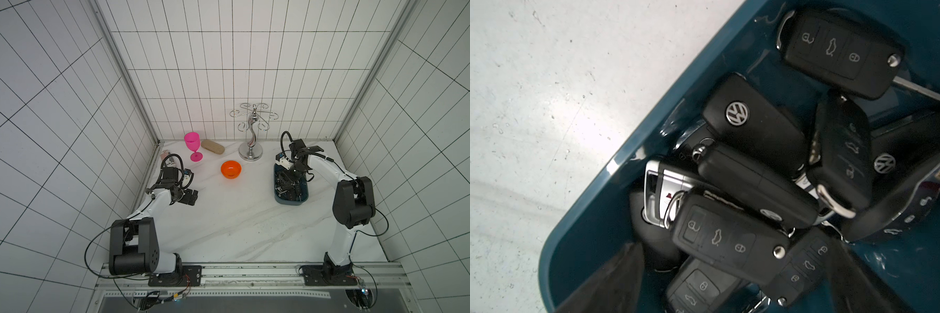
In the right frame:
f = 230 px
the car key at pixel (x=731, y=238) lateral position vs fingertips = Left: 0.002 m.
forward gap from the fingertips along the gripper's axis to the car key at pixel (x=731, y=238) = 0.021 m.
